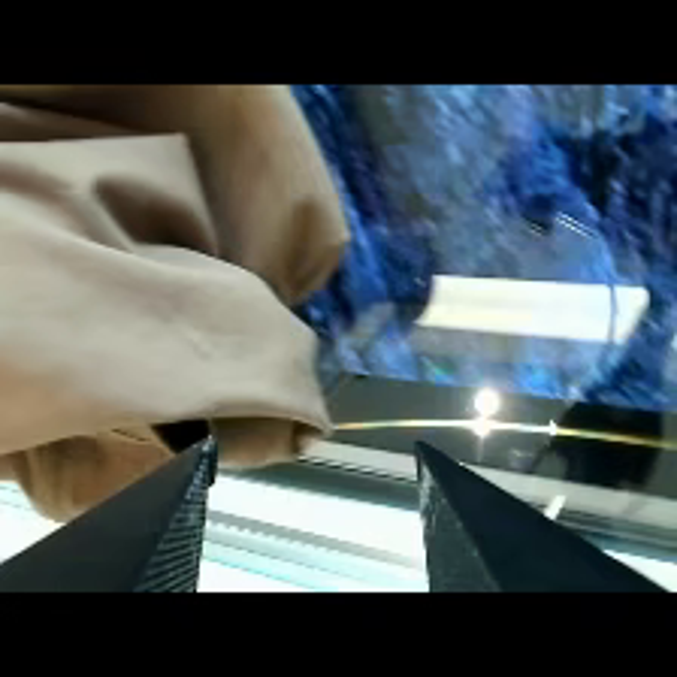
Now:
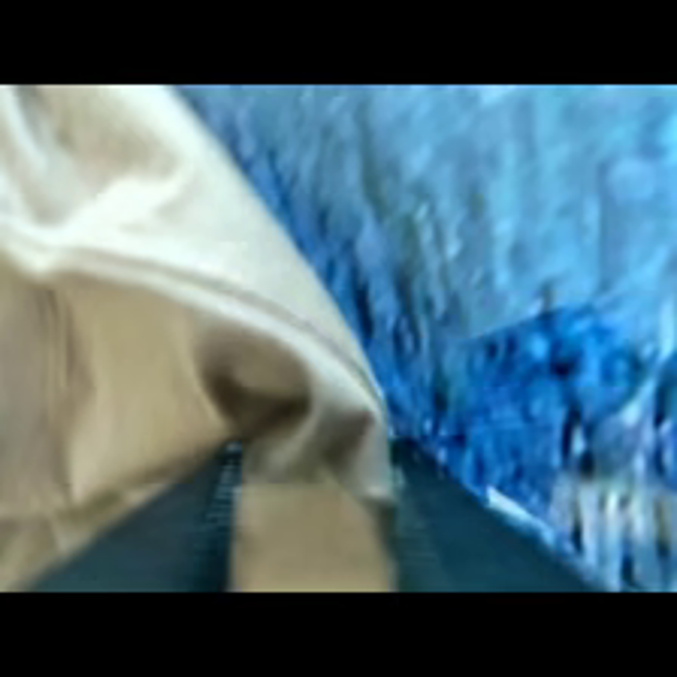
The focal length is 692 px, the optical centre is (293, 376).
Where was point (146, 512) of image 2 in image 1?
on the gripper
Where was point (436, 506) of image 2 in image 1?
on the gripper
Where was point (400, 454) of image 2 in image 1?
on the gripper
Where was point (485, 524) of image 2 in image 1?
on the gripper
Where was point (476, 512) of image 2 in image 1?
on the gripper
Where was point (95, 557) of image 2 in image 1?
on the gripper
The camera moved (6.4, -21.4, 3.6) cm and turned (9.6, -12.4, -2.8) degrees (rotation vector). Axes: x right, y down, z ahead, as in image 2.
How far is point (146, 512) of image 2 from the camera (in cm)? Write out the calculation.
Same point in image 1: it moves with the camera, so can't triangulate
Estimated depth ≈ 12.3 cm
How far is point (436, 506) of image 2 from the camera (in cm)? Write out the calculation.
Same point in image 1: it moves with the camera, so can't triangulate
Estimated depth ≈ 12.8 cm
